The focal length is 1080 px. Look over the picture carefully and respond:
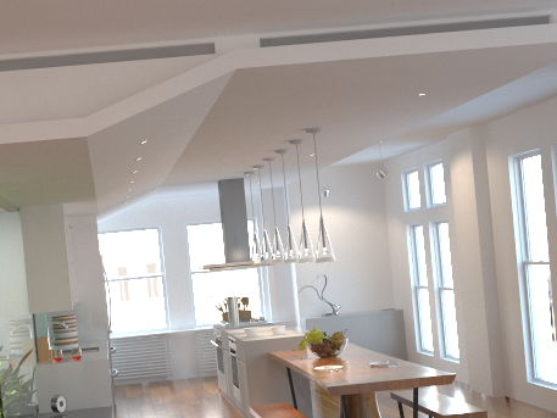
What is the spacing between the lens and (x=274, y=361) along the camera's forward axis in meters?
10.2

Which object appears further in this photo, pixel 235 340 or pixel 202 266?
pixel 202 266

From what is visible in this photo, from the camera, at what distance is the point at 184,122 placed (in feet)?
21.4

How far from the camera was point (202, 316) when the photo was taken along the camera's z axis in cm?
1509

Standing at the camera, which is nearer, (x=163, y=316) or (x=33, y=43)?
(x=33, y=43)

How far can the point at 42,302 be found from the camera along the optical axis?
31.8 feet

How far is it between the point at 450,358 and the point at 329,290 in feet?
7.97

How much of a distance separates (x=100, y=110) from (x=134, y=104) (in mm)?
207

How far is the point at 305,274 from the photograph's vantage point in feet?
48.2

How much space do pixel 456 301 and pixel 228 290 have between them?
3948 mm

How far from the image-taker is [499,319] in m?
11.0

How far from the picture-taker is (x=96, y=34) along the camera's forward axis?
16.2 feet

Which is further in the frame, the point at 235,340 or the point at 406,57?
the point at 235,340

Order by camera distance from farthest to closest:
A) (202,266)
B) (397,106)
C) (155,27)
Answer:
(202,266), (397,106), (155,27)

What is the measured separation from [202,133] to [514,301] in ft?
13.9

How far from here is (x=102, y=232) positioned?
14954 mm

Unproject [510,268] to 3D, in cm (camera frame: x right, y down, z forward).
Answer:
(220, 58, 1061)

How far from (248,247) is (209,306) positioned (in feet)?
9.41

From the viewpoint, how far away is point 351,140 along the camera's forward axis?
935cm

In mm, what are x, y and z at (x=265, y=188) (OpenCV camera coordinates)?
(-192, -280, 14926)

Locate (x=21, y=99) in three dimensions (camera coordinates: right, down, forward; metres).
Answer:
(-1.23, -0.53, 5.13)

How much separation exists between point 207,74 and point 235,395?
659 cm

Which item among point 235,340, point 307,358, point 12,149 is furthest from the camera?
point 235,340
